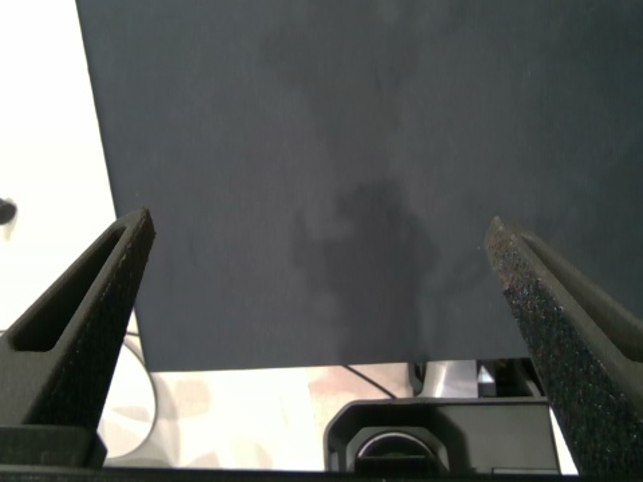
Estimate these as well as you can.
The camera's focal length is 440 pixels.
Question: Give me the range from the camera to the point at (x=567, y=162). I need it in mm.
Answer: Roughly 398 mm.

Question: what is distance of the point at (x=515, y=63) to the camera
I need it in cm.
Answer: I'd say 39.0 cm.

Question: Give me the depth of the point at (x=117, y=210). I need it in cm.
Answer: 44.5 cm from the camera.

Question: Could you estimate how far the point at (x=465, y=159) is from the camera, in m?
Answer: The camera is 0.405 m from the point at (x=465, y=159).

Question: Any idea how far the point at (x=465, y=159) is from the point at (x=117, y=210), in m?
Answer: About 0.351 m, straight-line.

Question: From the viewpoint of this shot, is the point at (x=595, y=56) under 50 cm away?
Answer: yes

